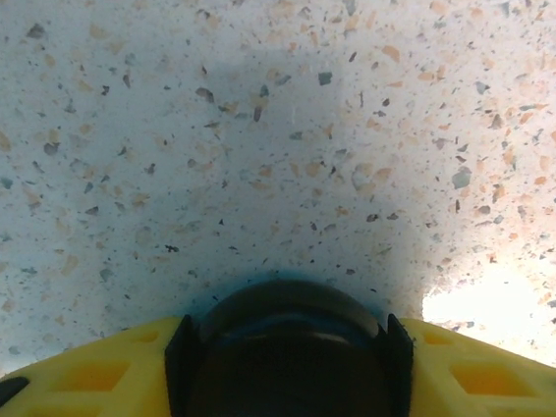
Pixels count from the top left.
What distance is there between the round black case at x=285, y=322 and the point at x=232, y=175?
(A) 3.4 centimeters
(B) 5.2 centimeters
A
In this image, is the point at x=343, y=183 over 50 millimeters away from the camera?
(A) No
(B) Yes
B
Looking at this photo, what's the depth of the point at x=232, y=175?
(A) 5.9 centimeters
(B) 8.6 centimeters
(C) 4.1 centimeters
B
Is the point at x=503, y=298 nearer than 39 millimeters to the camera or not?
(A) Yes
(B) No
B
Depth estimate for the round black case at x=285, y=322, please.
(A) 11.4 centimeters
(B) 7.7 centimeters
B
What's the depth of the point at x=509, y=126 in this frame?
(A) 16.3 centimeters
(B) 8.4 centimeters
B
